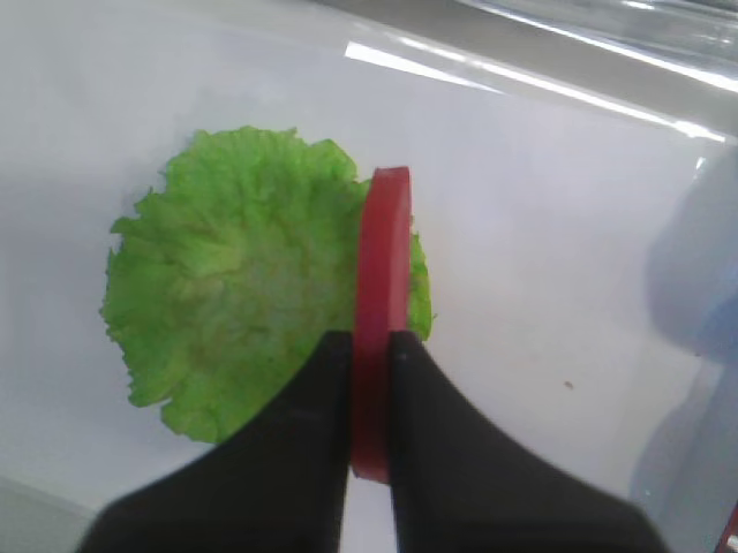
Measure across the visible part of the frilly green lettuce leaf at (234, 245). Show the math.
True span ≈ 12.7 cm
Edge pixels: (212, 441), (249, 127)
Span in pixels = sqrt((249 - 212)^2 + (441 - 127)^2) = 316 px
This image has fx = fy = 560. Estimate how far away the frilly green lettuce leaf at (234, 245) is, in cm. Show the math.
Distance from the camera = focal length * true span / span in pixels = 560 * 12.7 / 316 = 22.5 cm
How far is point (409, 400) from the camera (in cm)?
8.8
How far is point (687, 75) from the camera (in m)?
0.21
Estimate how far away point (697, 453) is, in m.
0.22
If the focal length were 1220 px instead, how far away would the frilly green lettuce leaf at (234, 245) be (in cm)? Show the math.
Distance from the camera = focal length * true span / span in pixels = 1220 * 12.7 / 316 = 49.0 cm
